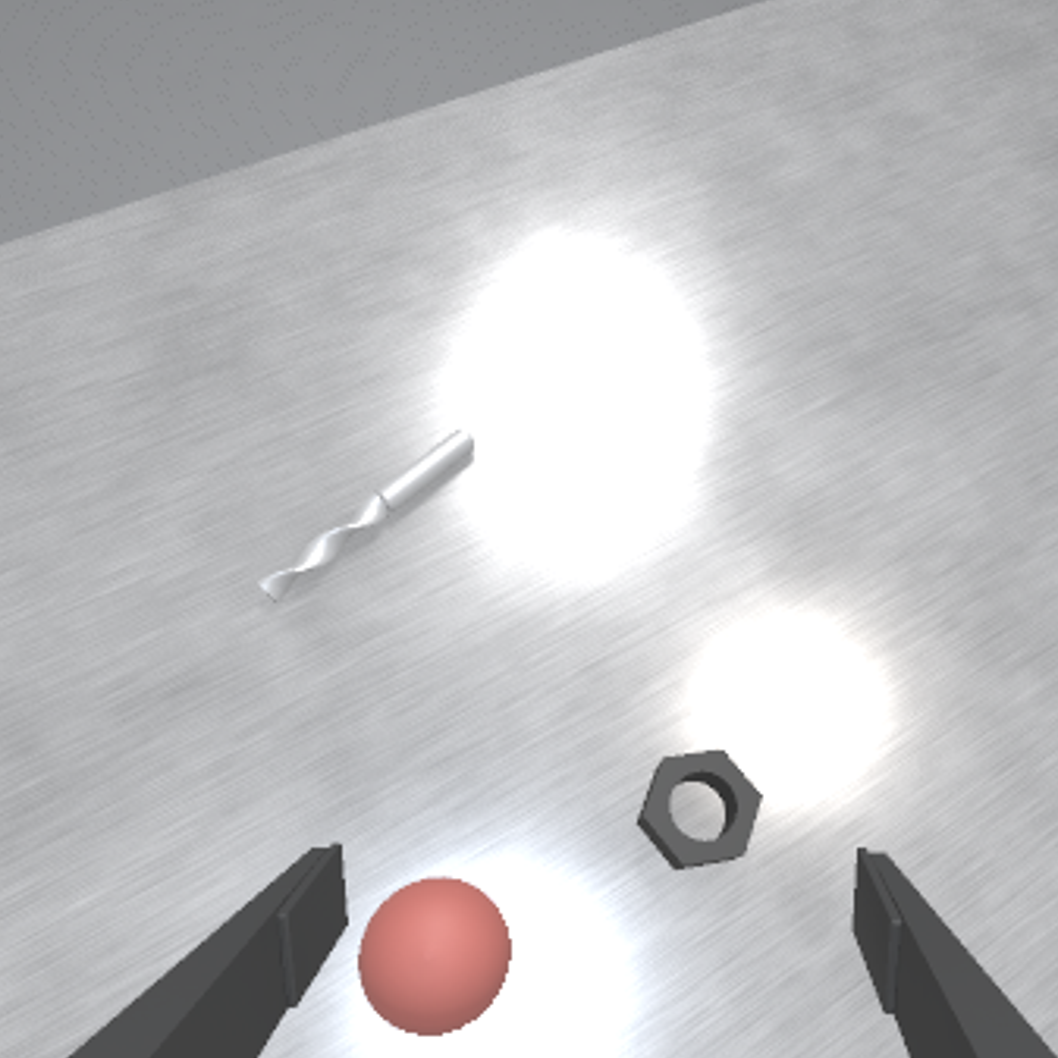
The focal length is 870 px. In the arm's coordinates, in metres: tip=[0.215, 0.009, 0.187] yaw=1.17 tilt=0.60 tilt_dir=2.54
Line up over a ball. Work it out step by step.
Ball: at (434, 955)
Going straight down, the gripper lands at: (567, 913)
Gap right in the image ≈ -0.034 m
Gap up in the image ≈ -0.012 m
Image right, in the arm's axes = (cos(yaw), sin(yaw)) = (cos(1.17), sin(1.17)) = (0.390, 0.921)
Image up, in the arm's axes = (-sin(yaw), cos(yaw)) = (-0.921, 0.390)
Move = gap right · image right + gap up · image up = -0.034 · (0.390, 0.921) + (-0.012) · (-0.921, 0.390) = (-0.002, -0.036) m
Goal = tip + move = (0.215, 0.009) + (-0.002, -0.036) = (0.213, -0.027) m
Length of the move = √((-0.002)² + (-0.036)²) = 0.036 m
Lined up to begin with (within 0.02 m)? 0.036 ≥ 0.02, so no
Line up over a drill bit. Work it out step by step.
Drill bit: at (375, 510)
Going straight down, the gripper lands at: (567, 913)
Gap right in the image ≈ -0.070 m
Gap up in the image ≈ 0.126 m
Image right, in the arm's axes = (cos(yaw), sin(yaw)) = (cos(1.17), sin(1.17)) = (0.390, 0.921)
Image up, in the arm's axes = (-sin(yaw), cos(yaw)) = (-0.921, 0.390)
Move = gap right · image right + gap up · image up = -0.070 · (0.390, 0.921) + 0.126 · (-0.921, 0.390) = (-0.143, -0.015) m
Goal = tip + move = (0.215, 0.009) + (-0.143, -0.015) = (0.072, -0.006) m
Length of the move = √((-0.143)² + (-0.015)²) = 0.144 m
Lined up to begin with (within 0.02 m)? 0.144 ≥ 0.02, so no
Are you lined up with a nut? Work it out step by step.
Nut: at (723, 786)
Going straight down, the gripper lands at: (567, 913)
Gap right in the image ≈ 0.046 m
Gap up in the image ≈ 0.037 m
Image right, in the arm's axes = (cos(yaw), sin(yaw)) = (cos(1.17), sin(1.17)) = (0.390, 0.921)
Image up, in the arm's axes = (-sin(yaw), cos(yaw)) = (-0.921, 0.390)
Move = gap right · image right + gap up · image up = 0.046 · (0.390, 0.921) + 0.037 · (-0.921, 0.390) = (-0.016, 0.057) m
Goal = tip + move = (0.215, 0.009) + (-0.016, 0.057) = (0.199, 0.066) m
Length of the move = √((-0.016)² + 0.057²) = 0.059 m
Lined up (within 0.02 m)? 0.059 ≥ 0.02, so no
